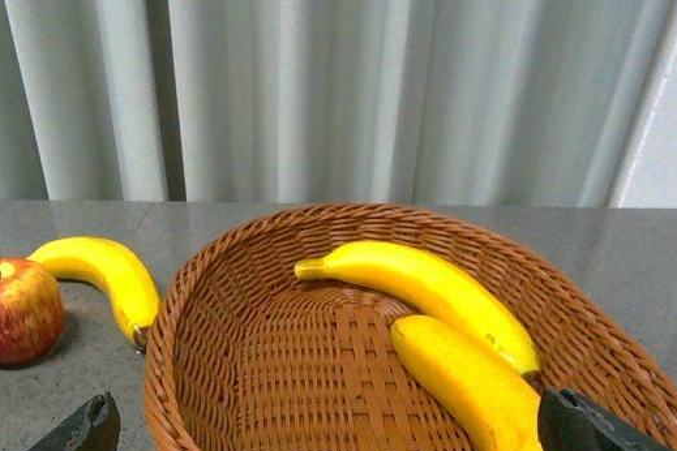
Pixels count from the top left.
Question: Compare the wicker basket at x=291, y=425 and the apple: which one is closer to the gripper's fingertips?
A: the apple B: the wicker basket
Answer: B

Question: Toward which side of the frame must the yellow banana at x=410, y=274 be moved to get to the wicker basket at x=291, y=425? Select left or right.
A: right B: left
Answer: B

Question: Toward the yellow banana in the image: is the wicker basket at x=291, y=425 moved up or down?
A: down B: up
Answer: B

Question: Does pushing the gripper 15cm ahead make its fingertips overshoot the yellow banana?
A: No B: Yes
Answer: A

